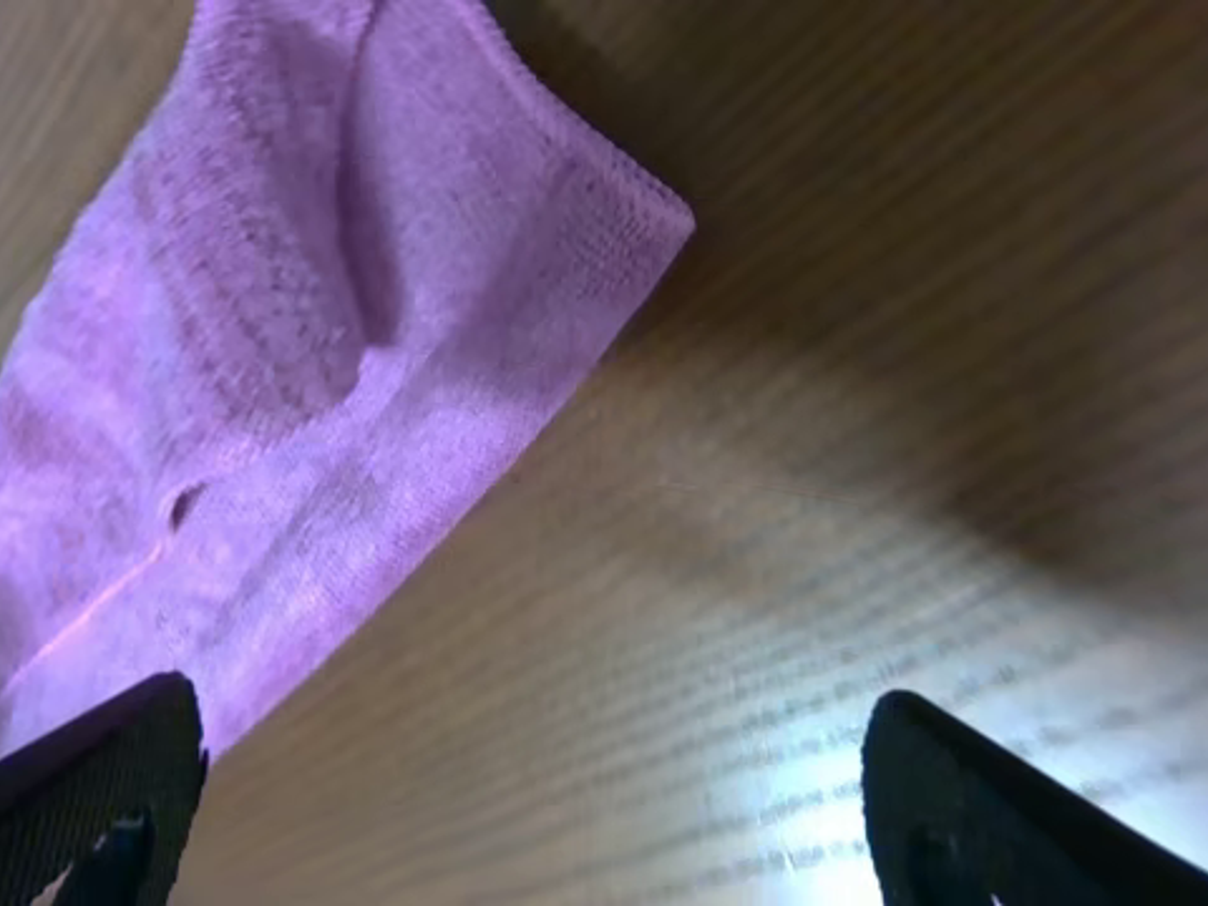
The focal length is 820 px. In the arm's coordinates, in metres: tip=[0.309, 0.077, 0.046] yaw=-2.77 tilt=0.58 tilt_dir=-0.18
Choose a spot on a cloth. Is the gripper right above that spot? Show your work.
Cloth: at (371, 250)
Where the gripper would land: (688, 605)
Error right in the picture ≈ -0.061 m
Error up in the picture ≈ 0.064 m
Picture right, in the arm's axes = (cos(yaw), sin(yaw)) = (cos(-2.77), sin(-2.77)) = (-0.932, -0.363)
Picture up, in the arm's axes = (-sin(yaw), cos(yaw)) = (0.363, -0.932)
Move = error right * picture right + error up * picture up = -0.061 * (-0.932, -0.363) + 0.064 * (0.363, -0.932) = (0.080, -0.038) m
Goal = tip + move = (0.309, 0.077) + (0.080, -0.038) = (0.389, 0.039) m
Distance to move = sqrt(0.080^2 + (-0.038)^2) = 0.089 m
Lined up (within 0.02 m)? 0.089 >= 0.02, so no
